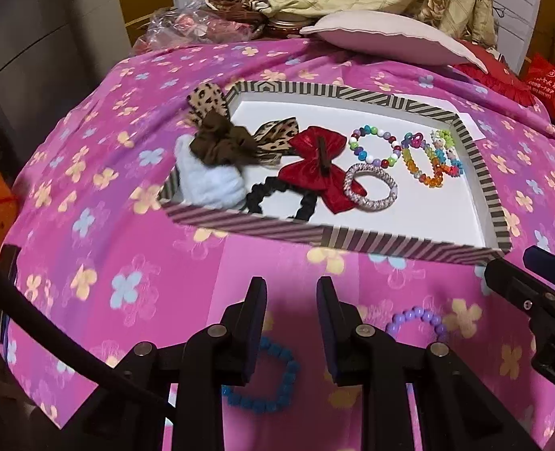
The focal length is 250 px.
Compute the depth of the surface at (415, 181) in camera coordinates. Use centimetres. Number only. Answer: 24.0
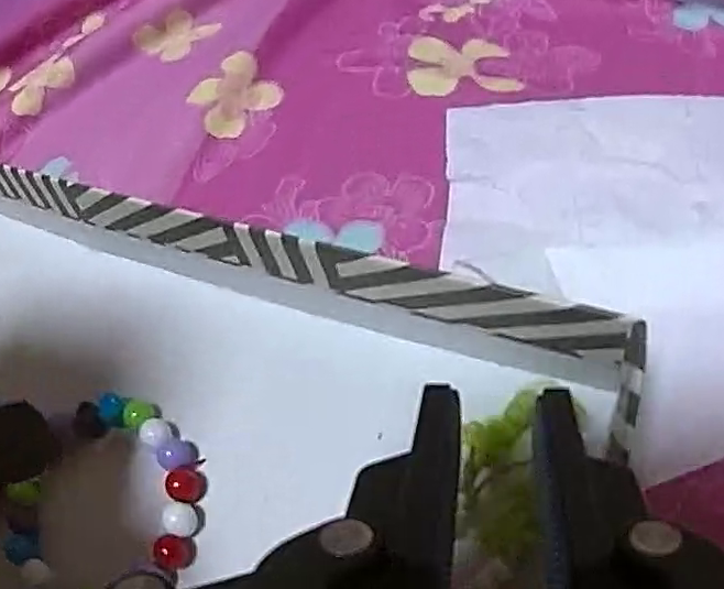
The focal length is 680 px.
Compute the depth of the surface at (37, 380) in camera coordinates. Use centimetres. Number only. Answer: 21.1
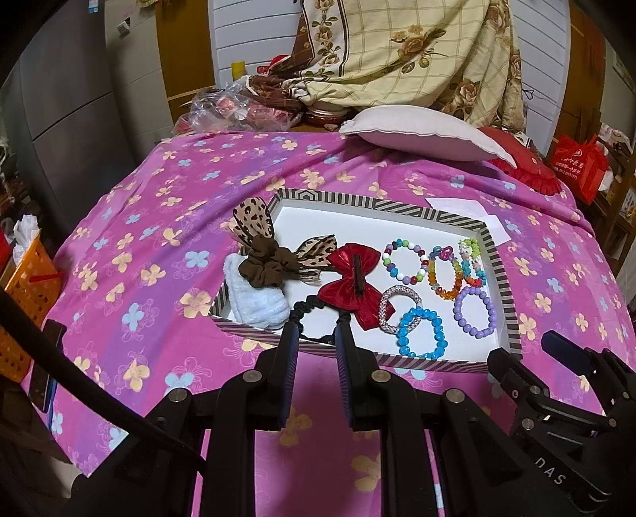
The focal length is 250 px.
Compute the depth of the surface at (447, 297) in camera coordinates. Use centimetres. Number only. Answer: 27.0
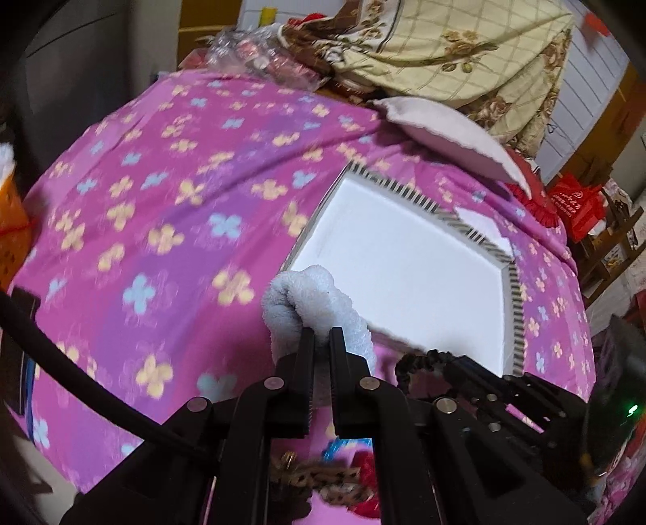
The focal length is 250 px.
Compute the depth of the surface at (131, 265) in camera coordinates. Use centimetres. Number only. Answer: 21.0
